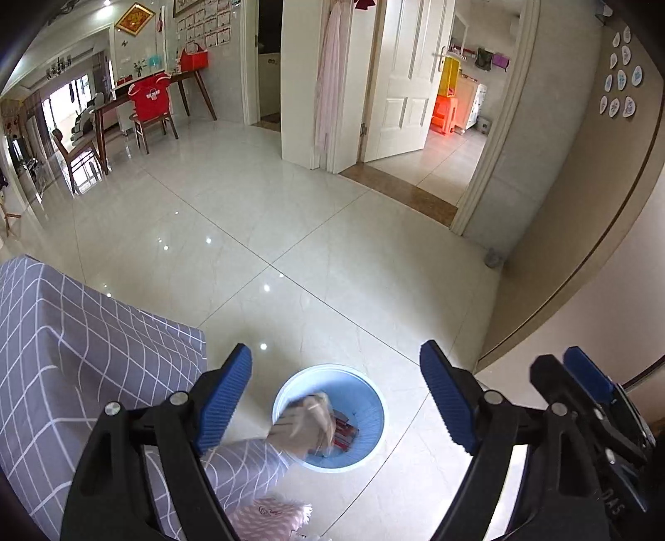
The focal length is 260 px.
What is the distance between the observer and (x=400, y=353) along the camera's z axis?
2.744 feet

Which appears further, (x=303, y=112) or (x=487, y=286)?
(x=303, y=112)

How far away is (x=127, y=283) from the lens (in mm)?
905

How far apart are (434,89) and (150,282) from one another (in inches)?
91.12

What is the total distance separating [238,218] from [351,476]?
3.957ft

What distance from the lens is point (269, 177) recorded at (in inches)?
58.79

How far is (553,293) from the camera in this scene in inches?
18.86

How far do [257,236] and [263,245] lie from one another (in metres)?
0.068

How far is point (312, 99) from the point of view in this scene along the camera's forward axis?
1196 millimetres

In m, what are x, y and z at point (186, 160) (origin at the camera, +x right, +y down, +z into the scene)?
(-1.195, -0.947, 1.671)

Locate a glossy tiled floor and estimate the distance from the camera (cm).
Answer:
(291,225), 120.3 cm

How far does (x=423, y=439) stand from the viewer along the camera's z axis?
648 mm

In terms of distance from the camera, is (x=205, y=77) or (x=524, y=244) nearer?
(x=524, y=244)

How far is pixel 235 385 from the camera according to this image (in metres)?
0.093

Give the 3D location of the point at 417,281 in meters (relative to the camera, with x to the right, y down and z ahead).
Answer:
(0.352, 0.019, 1.041)

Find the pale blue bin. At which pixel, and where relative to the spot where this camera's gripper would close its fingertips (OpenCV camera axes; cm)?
(366, 400), offset (8.1, 26.9, 45.2)

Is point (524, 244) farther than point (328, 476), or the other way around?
point (524, 244)

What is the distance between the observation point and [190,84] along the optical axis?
213.4 cm

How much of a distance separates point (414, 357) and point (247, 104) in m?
2.576
